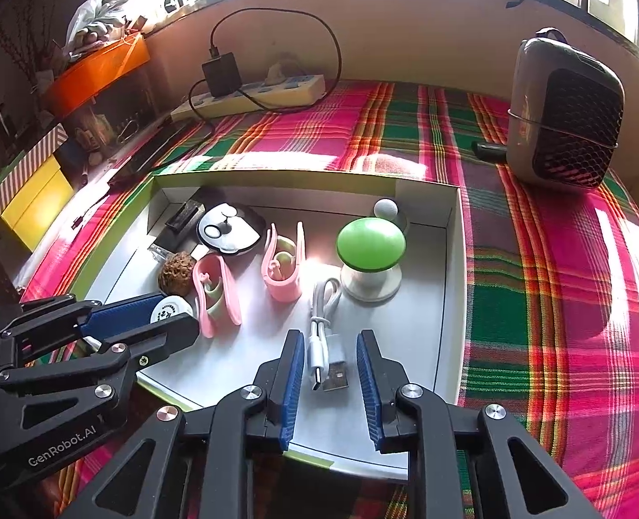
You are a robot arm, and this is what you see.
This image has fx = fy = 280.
The spot at pixel (x=524, y=145) and the spot at pixel (x=530, y=208): distance? In centimetres, please. Leave out the unit.
5.2
How far are the spot at pixel (x=522, y=208) and the spot at pixel (x=106, y=280) from each other? In centimetres, please. Leave out the unit.
33.4
what is distance between the spot at pixel (x=325, y=134) and the spot at pixel (x=281, y=465)
In centimetres, please. Leave out the unit.
28.1
How far back from the lens is the spot at pixel (x=106, y=280)? In centimetres, please. Leave out the unit.
17.4
Could you estimate how much farther the spot at pixel (x=325, y=134) is from the camera than the spot at pixel (x=281, y=465)? In centimetres, please. Leave out the unit.
16.7
Between the spot at pixel (x=524, y=145) and the spot at pixel (x=219, y=351), which is further from where the shot was taken?
spot at pixel (x=524, y=145)
Find the distance between the spot at pixel (x=530, y=208) and the camera. In centimetres, please. Leave out the unit.
17.2
What's the distance to the spot at pixel (x=522, y=208) from the camera position? In centimetres, please. Leave out the unit.
17.3
